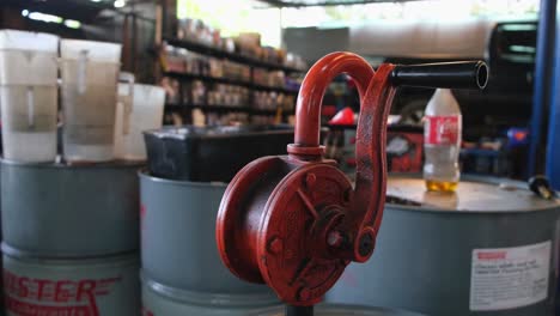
The camera is separated from the dark container by 6.8 feet.
The gray oil drum located at (186, 237) has a depth from the camera of 6.8 feet.
The segment joining the dark container located at (211, 150) and the spot at pixel (77, 181) has a length of 1.9 feet.
The range from the camera to the plastic bottle is 7.0 feet.
Along the camera's viewing axis, the spot at pixel (409, 223) is 5.8 feet out.
From the viewpoint of this photo, the spot at pixel (77, 181) is 8.0 feet away.
Along the camera's viewing axis, the spot at pixel (90, 141) is 8.2 feet out.
